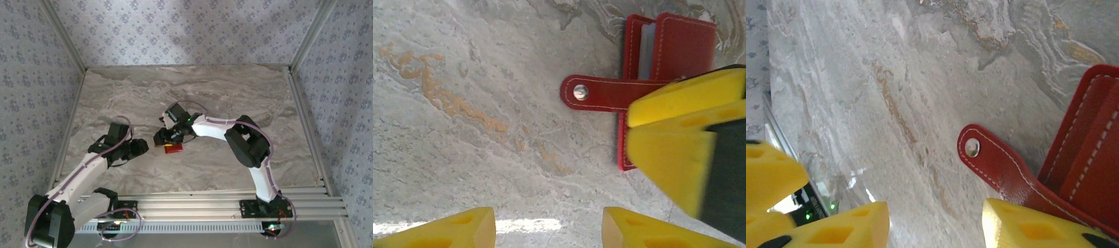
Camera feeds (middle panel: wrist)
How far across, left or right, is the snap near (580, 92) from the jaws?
1.9 cm right
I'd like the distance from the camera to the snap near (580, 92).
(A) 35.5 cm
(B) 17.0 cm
B
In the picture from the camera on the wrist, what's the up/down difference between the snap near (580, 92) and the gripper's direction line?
1.2 cm up
